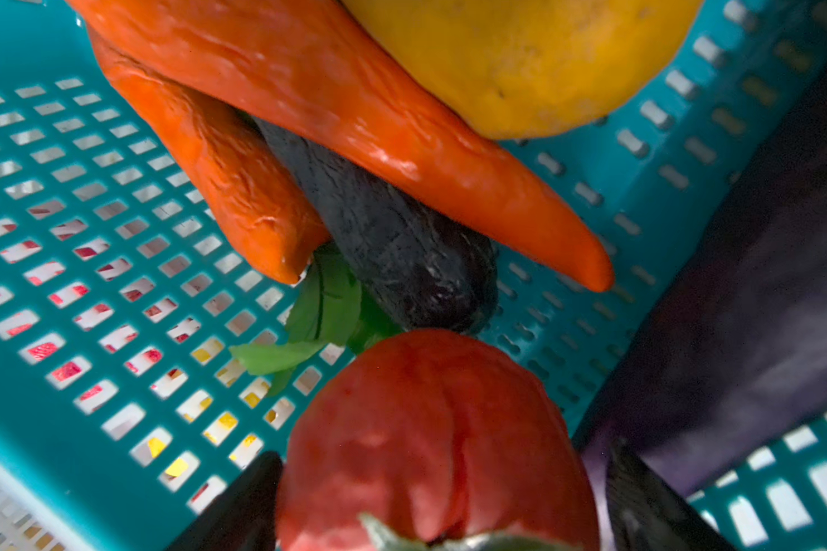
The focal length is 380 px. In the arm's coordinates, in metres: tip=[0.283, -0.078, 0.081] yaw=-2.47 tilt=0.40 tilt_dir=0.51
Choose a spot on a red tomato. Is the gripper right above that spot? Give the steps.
Red tomato: at (433, 400)
Where the gripper would land: (498, 320)
Error right in the image ≈ 0.001 m
Error up in the image ≈ 0.026 m (measured parallel to the ground, though from here the point appears below the landing spot)
Image right, in the arm's axes = (cos(yaw), sin(yaw)) = (cos(-2.47), sin(-2.47)) = (-0.783, -0.622)
Image up, in the arm's axes = (-sin(yaw), cos(yaw)) = (0.622, -0.783)
Move = error right * image right + error up * image up = 0.001 * (-0.783, -0.622) + 0.026 * (0.622, -0.783) = (0.015, -0.021) m
Target = tip + move = (0.283, -0.078) + (0.015, -0.021) = (0.298, -0.099) m
Distance to move = sqrt(0.015^2 + (-0.021)^2) = 0.026 m
Lined up (within 0.02 m)? 0.026 >= 0.02, so no
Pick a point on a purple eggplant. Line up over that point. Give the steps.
Purple eggplant: at (792, 250)
Where the gripper would land: (498, 320)
Error right in the image ≈ 0.065 m
Error up in the image ≈ 0.054 m
Image right, in the arm's axes = (cos(yaw), sin(yaw)) = (cos(-2.47), sin(-2.47)) = (-0.783, -0.622)
Image up, in the arm's axes = (-sin(yaw), cos(yaw)) = (0.622, -0.783)
Move = error right * image right + error up * image up = 0.065 * (-0.783, -0.622) + 0.054 * (0.622, -0.783) = (-0.017, -0.083) m
Target = tip + move = (0.283, -0.078) + (-0.017, -0.083) = (0.266, -0.161) m
Distance to move = sqrt((-0.017)^2 + (-0.083)^2) = 0.085 m
Lined up to begin with (within 0.02 m)? 0.085 >= 0.02, so no
